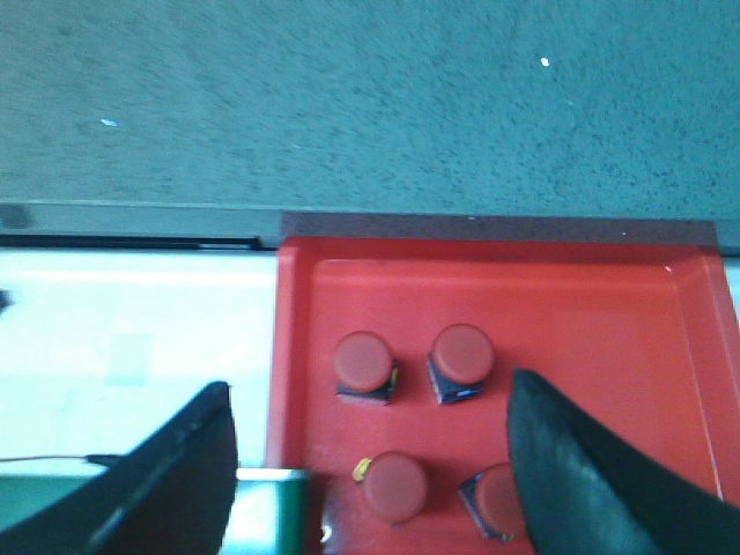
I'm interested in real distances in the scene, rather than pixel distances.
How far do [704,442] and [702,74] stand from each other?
0.26 meters

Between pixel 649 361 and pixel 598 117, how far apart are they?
7.05 inches

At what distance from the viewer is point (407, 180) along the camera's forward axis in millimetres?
375

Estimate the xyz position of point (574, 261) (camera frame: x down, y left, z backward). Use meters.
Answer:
(-0.002, -0.160, -0.440)

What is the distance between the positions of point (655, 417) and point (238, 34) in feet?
1.34

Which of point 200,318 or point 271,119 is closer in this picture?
point 271,119

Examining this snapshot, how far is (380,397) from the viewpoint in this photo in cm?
38.4

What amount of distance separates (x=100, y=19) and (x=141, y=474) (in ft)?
1.47

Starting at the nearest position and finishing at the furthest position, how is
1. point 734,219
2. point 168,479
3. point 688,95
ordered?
point 168,479, point 734,219, point 688,95

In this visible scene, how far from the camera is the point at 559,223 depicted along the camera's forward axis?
37.2cm

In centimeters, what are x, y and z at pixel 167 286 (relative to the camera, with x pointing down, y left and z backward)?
(1.7, 15.6, -44.9)

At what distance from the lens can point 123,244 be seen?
464mm

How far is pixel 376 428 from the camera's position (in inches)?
15.87

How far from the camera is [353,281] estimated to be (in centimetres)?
44.5

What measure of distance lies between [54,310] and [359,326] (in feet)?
0.77

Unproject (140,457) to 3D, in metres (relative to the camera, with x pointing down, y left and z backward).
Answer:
(0.028, 0.033, -0.084)

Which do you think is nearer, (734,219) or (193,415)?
(193,415)

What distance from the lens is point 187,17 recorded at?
0.43 meters

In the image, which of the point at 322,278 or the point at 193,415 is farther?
the point at 322,278

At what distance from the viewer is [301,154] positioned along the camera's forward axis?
38.4cm

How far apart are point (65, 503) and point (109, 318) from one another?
400 mm

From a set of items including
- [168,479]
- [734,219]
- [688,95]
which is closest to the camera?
[168,479]

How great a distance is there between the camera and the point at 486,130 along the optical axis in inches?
15.32
